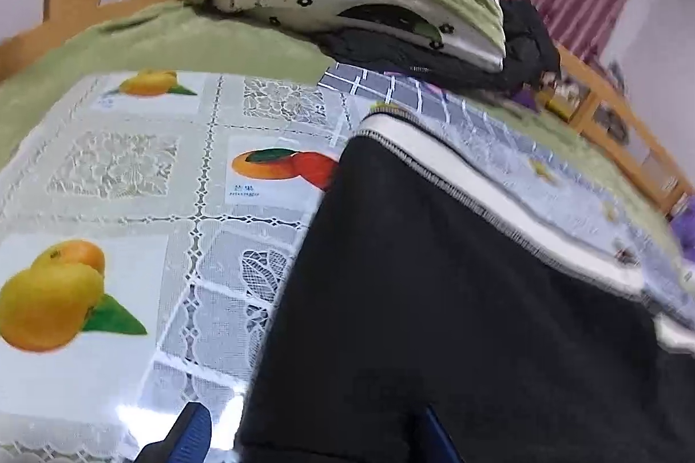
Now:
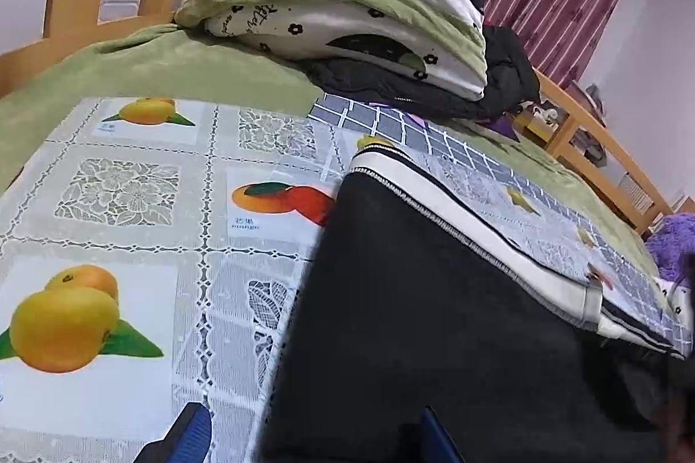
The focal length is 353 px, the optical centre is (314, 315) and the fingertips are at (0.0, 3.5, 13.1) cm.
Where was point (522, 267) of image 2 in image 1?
[544, 239]
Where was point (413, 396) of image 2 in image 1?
[414, 382]
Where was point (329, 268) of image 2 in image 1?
[325, 238]
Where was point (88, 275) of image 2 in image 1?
[76, 250]
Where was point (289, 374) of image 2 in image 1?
[279, 351]
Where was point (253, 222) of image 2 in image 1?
[253, 189]
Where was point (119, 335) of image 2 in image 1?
[102, 310]
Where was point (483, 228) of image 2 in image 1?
[500, 197]
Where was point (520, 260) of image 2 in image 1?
[542, 232]
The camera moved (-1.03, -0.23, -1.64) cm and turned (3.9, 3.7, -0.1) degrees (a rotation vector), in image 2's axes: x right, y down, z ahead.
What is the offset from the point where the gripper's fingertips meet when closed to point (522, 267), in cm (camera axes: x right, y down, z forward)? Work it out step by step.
Same point in image 1: (544, 239)
Lens distortion: too large to triangulate
Depth by eye ≈ 25.2 cm
Right of the camera ≈ 17.1 cm
Down from the camera ≈ -4.0 cm
Offset = (right, down, depth) − fingertips = (17.1, -4.0, 25.2) − (0.0, 3.5, 13.1) = (17.1, -7.5, 12.1) cm
Is that point where the fingertips would close? no
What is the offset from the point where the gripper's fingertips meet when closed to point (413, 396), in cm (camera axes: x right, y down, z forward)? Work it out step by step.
Same point in image 1: (414, 382)
Lens distortion: too large to triangulate
Depth by eye ≈ 14.5 cm
Right of the camera ≈ 4.3 cm
Down from the camera ≈ 3.5 cm
Offset = (right, down, depth) − fingertips = (4.3, 3.5, 14.5) − (0.0, 3.5, 13.1) = (4.3, 0.0, 1.4) cm
Is that point where the fingertips would close? maybe
